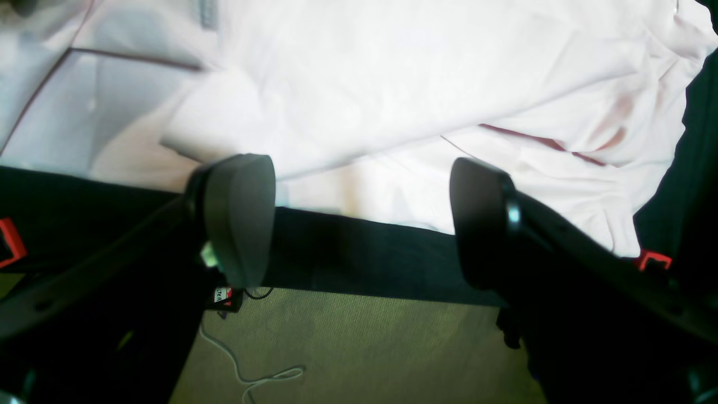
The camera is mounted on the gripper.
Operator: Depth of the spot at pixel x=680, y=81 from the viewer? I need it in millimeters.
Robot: 209 mm
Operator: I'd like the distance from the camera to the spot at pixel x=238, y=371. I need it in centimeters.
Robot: 107.3 cm
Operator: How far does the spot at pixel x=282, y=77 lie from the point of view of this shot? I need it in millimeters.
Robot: 160 mm
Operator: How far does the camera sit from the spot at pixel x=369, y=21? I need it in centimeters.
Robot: 16.0 cm
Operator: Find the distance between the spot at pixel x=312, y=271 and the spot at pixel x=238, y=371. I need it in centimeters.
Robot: 108.8 cm
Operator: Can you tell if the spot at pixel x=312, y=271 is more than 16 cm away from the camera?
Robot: Yes
